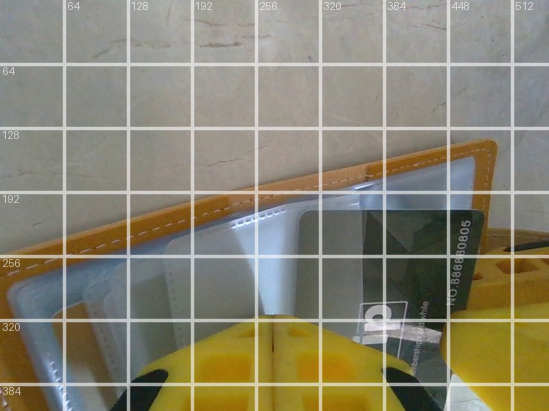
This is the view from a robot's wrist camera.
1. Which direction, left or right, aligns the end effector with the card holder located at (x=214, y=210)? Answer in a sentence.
I'm going with left.
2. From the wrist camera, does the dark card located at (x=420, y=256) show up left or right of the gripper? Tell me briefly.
My answer: right.
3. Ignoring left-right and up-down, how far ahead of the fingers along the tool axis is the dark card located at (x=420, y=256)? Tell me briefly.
About 0.8 cm, forward only.
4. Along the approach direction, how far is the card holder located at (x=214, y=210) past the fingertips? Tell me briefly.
About 0.8 cm along the axis.
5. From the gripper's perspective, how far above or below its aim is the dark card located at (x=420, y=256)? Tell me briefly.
Estimate: 2.0 cm up.
